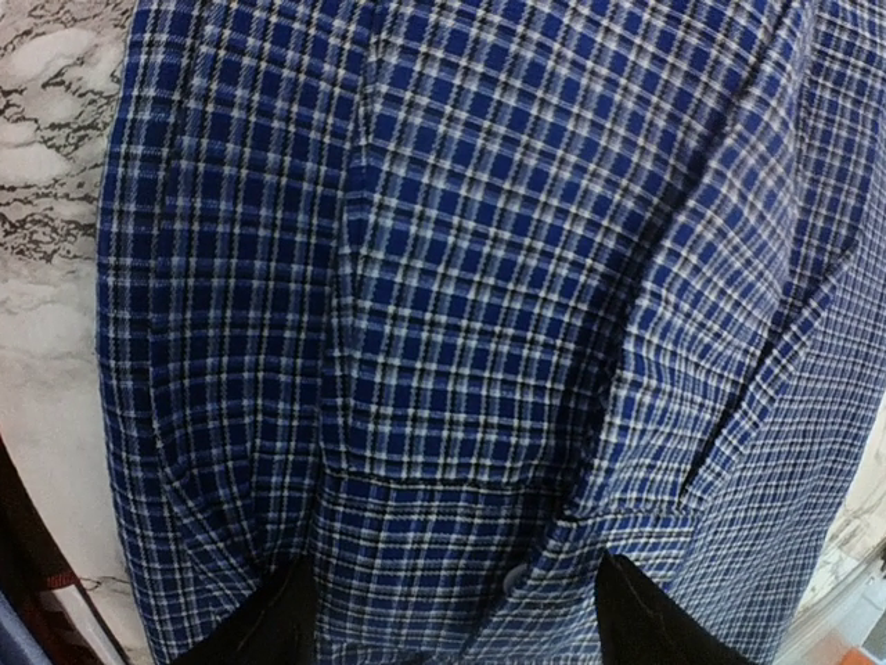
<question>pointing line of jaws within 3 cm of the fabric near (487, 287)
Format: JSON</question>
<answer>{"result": false}</answer>
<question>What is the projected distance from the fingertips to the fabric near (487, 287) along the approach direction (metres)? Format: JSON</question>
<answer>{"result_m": 0.020}</answer>
